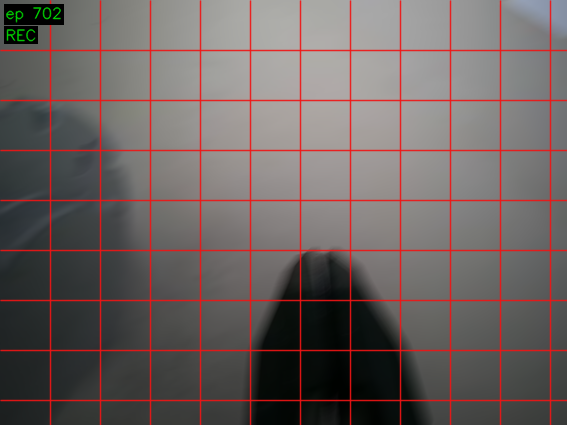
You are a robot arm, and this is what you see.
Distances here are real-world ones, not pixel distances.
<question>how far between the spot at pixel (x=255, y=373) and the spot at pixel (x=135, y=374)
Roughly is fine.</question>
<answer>It's about 9 cm.</answer>
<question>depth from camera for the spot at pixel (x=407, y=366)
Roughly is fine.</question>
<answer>About 6 cm from the camera.</answer>
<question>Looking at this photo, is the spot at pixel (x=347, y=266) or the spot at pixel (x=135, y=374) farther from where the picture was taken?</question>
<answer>Probably the spot at pixel (x=135, y=374).</answer>
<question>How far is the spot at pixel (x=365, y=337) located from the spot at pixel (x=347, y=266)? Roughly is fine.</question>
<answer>Roughly 2 cm in a straight line.</answer>
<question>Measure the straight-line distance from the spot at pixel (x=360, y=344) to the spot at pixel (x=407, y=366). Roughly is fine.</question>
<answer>approx 1 cm</answer>
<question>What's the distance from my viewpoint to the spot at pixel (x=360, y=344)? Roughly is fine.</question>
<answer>Estimated at 6 cm.</answer>
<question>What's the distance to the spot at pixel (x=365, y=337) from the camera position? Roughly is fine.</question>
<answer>Roughly 7 cm from the viewpoint.</answer>
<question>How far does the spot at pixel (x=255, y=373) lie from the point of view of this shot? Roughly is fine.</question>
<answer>About 6 cm from the camera.</answer>
